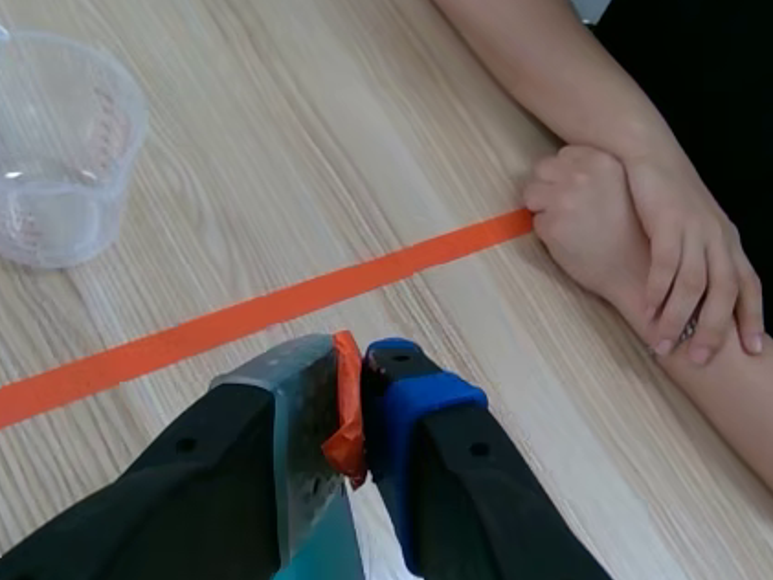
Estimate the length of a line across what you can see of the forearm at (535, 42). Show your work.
Actual size ≈ 7.1 cm
Edge pixels: (496, 75), (573, 12)
Apparent size = √((573 - 496)² + (75 - 12)²) = 99 px
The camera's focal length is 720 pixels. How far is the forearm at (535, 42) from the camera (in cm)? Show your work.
Depth = focal length · actual size / apparent size = 720 · 7.1 / 99 = 51.6 cm
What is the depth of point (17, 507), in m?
0.327
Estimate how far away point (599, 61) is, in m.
0.522
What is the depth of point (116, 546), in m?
0.069
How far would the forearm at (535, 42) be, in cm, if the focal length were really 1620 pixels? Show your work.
Depth = focal length · actual size / apparent size = 1620 · 7.1 / 99 = 116.2 cm
